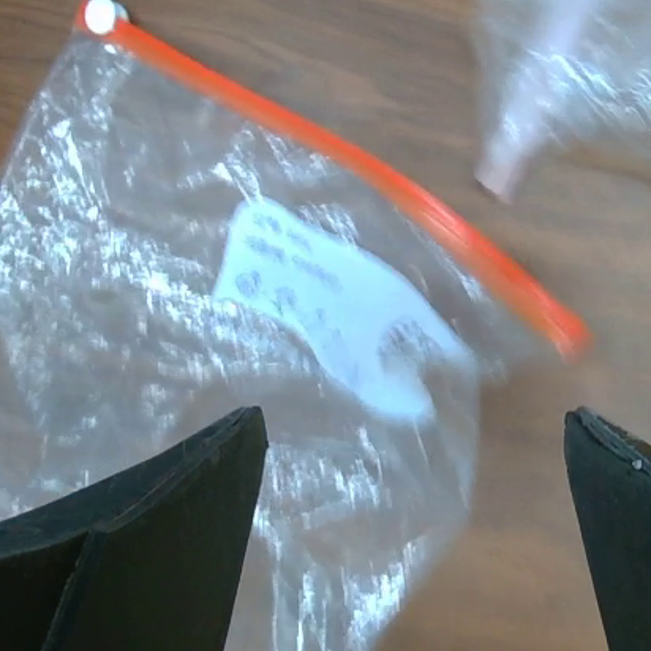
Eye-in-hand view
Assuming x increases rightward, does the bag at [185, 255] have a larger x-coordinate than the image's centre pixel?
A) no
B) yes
A
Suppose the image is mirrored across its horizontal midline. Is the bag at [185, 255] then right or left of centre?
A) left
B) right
A
